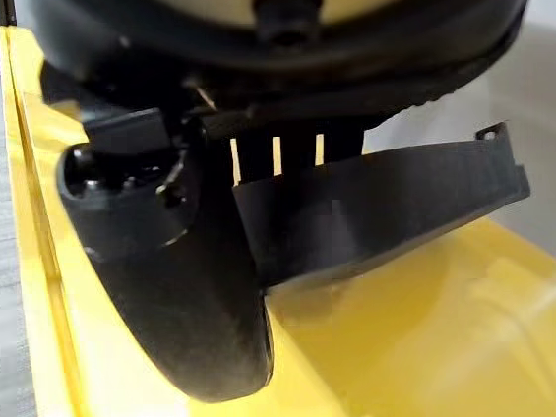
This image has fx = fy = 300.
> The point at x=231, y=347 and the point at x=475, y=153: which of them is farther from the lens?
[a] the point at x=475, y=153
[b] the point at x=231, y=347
[a]
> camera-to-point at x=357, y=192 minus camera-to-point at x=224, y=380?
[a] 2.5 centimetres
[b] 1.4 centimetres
[a]
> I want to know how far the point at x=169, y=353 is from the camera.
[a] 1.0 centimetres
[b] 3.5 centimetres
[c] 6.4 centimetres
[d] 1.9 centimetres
[c]
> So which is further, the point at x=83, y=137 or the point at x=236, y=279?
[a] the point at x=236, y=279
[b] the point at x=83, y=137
[b]
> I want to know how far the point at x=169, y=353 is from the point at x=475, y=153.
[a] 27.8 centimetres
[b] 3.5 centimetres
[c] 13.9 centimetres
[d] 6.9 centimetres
[c]
